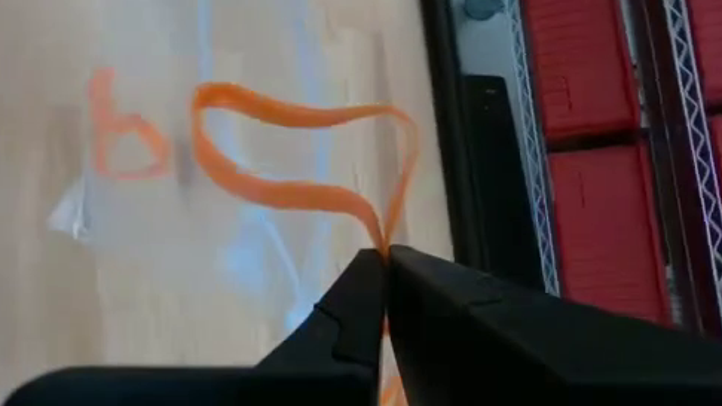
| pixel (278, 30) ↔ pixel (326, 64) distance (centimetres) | 4.2 |
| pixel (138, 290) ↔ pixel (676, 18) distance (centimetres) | 112.0 |
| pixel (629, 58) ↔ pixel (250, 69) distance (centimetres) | 112.4 |
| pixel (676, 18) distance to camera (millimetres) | 970 |
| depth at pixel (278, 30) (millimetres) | 308 |
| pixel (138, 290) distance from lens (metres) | 0.232 |
